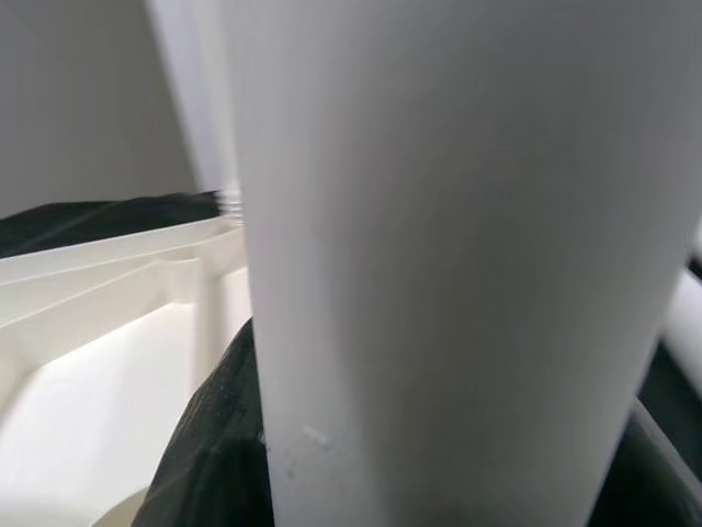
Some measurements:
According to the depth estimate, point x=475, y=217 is 0.047 m from the camera.
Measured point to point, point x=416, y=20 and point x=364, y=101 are 0.009 m apart.
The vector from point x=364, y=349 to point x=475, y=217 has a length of 0.021 m.
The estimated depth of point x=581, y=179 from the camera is 0.047 m.
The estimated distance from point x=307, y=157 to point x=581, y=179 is 0.030 m.
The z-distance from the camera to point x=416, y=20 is 0.042 m.
